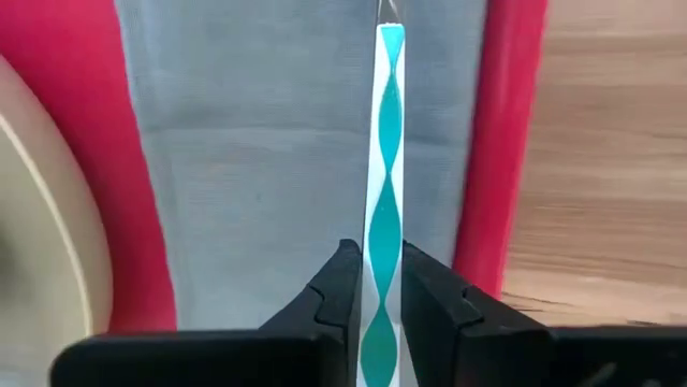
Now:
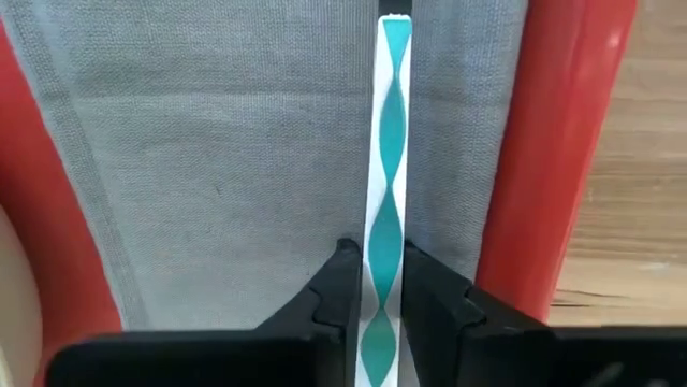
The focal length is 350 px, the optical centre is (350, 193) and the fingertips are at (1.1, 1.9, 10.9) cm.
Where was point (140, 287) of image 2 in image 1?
[194, 282]
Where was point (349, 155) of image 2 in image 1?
[358, 175]
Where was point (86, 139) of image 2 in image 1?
[169, 159]
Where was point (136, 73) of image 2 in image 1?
[213, 114]
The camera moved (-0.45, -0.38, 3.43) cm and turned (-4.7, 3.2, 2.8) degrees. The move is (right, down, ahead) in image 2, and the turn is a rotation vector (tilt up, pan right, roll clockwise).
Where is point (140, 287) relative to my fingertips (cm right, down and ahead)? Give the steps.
Same point in image 1: (194, 282)
Lens distortion: small
With the camera's turn undone = (194, 282) rotated by (4.7, -3.2, -2.8) degrees = (177, 262)
Disparity in x = 177 - 140 = 37 px
Pixels from centre = 177 - 350 = -173 px
Depth = (focal length * move right - pixels from centre * move ahead) / disparity = (350 * (-0.45) - (-173) * 3.43) / 37 = (-157.5 - (-593.39)) / 37 = 435.89 / 37 = 11.8 cm
Right of the camera = (x - centre x) * depth / focal length = (140 - 350) * 11.8 / 350 = -7.1 cm
Down from the camera = (y - centre y) * depth / focal length = (287 - 193) * 11.8 / 350 = 3.2 cm
From the fingertips = (right, down, depth) - fingertips = (-7.1, 3.2, 11.8) - (1.1, 1.9, 10.9) = (-8.2, 1.3, 0.9) cm
Is that point where the fingertips would close? no
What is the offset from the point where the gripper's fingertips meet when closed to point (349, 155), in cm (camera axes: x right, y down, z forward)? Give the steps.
Same point in image 1: (358, 175)
Lens distortion: small, but the point shifts too little to triangulate reliably
Depth by eye ~ 9.3 cm
Right of the camera = (x - centre x) * depth / focal length = (349 - 350) * 9.3 / 350 = 0.0 cm
Down from the camera = (y - centre y) * depth / focal length = (155 - 193) * 9.3 / 350 = -1.0 cm
From the fingertips = (right, down, depth) - fingertips = (0.0, -1.0, 9.3) - (1.1, 1.9, 10.9) = (-1.1, -2.9, -1.6) cm
Is that point where the fingertips would close? no
